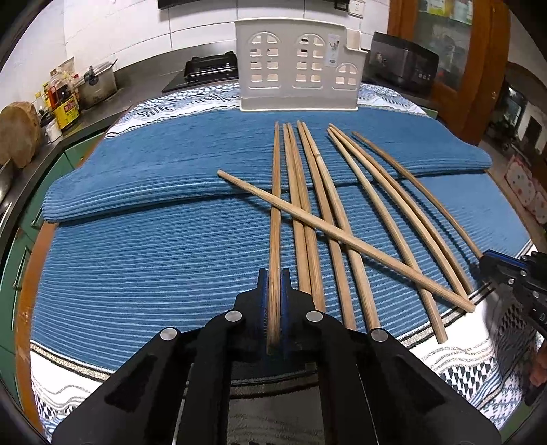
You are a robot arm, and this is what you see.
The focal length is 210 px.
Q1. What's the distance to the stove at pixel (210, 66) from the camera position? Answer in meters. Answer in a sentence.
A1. The stove at pixel (210, 66) has a depth from the camera of 0.60 meters.

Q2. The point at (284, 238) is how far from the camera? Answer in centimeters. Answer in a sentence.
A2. The point at (284, 238) is at a depth of 15 centimeters.

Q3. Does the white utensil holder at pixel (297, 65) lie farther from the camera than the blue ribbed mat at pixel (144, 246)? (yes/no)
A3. Yes

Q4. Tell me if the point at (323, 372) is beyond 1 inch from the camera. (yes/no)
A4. Yes

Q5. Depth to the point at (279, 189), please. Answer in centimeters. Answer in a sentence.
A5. The point at (279, 189) is at a depth of 17 centimeters.

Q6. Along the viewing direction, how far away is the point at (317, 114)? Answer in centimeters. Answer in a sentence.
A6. Looking through the camera, the point at (317, 114) is about 27 centimeters away.

